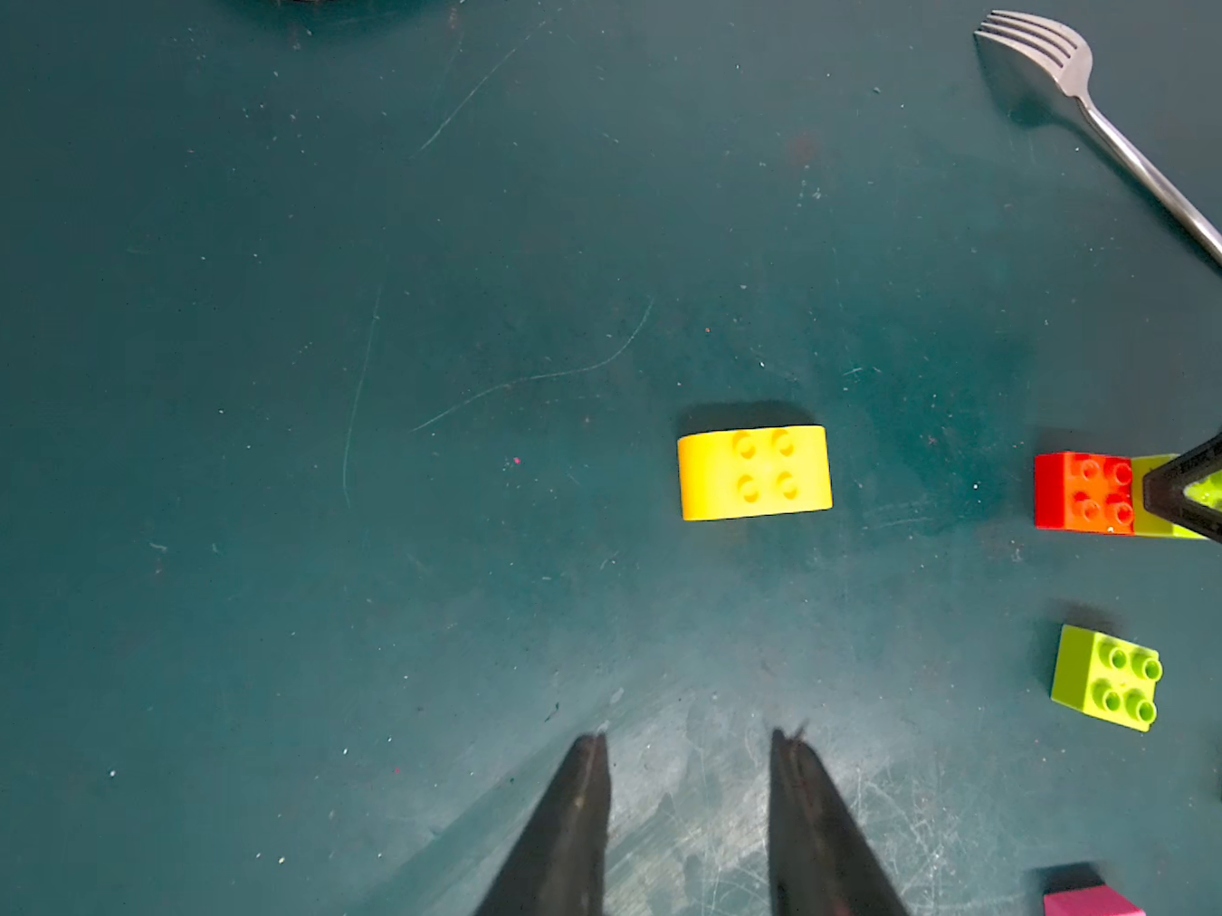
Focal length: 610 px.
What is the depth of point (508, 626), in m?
0.23
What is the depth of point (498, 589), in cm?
23.5
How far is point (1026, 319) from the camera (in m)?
0.29
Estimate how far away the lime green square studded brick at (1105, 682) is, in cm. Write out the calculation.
Real size ≈ 3.1 cm
Edge pixels: (1096, 716), (1118, 639)
Size in pixels = √((1118 − 1096)² + (716 − 639)²) = 80 px
Distance from the camera = focal length × real size ÷ size in pixels = 610 × 3.1 ÷ 80 = 23.6 cm
